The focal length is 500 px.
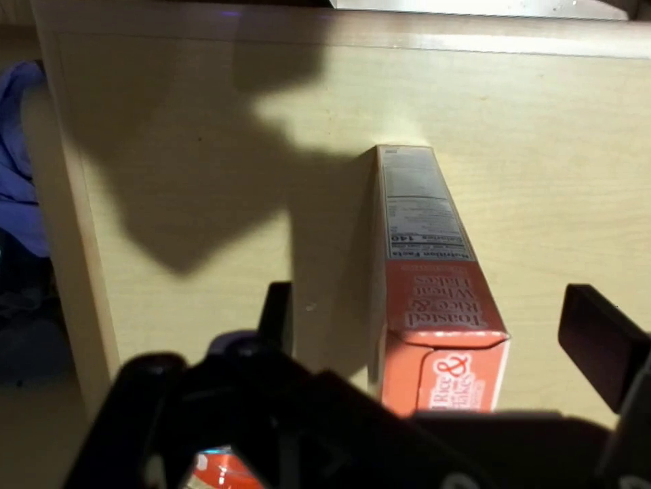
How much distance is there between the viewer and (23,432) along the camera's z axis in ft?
2.696

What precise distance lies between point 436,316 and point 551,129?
0.946 ft

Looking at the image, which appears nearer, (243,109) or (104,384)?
(243,109)

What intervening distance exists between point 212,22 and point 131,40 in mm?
71

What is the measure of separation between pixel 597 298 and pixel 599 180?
0.344 meters

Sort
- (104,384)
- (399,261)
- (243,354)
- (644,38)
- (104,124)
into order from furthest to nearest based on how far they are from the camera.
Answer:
(104,384)
(104,124)
(644,38)
(399,261)
(243,354)

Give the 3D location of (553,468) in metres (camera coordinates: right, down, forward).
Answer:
(0.038, 0.037, 0.082)

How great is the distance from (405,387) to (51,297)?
2.453ft

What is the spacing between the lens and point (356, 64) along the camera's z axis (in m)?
0.409

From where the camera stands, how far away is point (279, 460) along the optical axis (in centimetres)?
10.0

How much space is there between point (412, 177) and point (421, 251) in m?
0.109

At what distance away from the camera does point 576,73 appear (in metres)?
0.400

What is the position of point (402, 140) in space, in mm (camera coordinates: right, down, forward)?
(67, -91, 434)

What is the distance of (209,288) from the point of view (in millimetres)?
522

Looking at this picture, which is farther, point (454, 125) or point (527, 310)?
point (527, 310)

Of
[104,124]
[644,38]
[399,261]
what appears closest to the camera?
[399,261]

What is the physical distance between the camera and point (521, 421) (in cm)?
9.4

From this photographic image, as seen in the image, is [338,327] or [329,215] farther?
[338,327]

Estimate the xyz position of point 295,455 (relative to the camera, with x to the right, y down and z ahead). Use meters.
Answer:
(-0.006, 0.042, 0.098)

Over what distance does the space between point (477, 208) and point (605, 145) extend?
0.118 metres

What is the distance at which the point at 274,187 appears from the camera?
1.521 ft

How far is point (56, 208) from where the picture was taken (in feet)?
1.780

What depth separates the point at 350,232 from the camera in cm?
47.9
